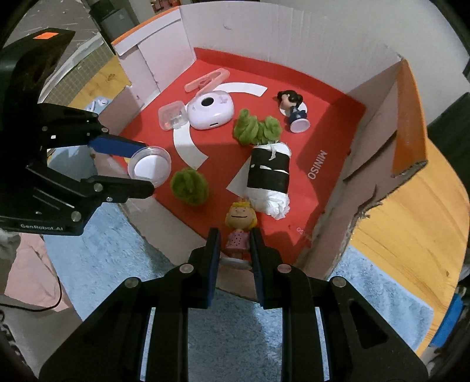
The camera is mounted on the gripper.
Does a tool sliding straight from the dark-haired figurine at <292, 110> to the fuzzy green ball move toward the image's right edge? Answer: No
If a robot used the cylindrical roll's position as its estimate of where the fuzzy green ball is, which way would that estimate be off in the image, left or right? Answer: Right
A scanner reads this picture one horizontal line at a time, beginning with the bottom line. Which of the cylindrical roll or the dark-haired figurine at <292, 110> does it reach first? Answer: The cylindrical roll
